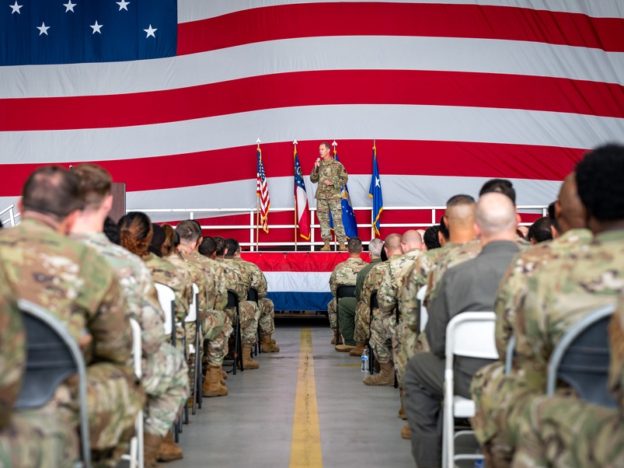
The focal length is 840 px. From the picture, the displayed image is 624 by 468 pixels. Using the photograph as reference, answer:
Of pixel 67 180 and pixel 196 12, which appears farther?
pixel 196 12

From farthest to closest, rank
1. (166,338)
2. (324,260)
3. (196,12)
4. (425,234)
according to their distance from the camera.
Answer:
(196,12) → (324,260) → (425,234) → (166,338)

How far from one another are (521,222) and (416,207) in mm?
2001

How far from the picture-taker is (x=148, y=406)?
345 cm

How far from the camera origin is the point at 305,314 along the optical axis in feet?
48.0

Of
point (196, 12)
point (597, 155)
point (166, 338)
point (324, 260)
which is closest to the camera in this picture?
point (597, 155)

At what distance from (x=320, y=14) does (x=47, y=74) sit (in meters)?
4.58

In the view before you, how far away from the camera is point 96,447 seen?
2.32 m

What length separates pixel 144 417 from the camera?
3460mm

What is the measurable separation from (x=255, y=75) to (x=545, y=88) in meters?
4.52

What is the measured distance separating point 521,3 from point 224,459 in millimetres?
10850

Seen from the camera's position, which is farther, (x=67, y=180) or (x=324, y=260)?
(x=324, y=260)

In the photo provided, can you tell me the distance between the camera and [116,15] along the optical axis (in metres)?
14.0

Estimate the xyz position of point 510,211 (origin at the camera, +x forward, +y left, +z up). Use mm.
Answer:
(3489, -818, 95)

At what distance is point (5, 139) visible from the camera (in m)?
13.7

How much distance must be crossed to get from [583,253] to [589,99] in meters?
11.8

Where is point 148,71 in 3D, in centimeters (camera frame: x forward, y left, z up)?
(1380, 268, 265)

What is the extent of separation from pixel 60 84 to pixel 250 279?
698 centimetres

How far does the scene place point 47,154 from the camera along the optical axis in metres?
13.6

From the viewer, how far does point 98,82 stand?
13.8 metres

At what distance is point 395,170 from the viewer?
42.1 ft

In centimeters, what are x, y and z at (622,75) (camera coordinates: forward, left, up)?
(1330, -487, 250)

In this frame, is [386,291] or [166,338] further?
[386,291]
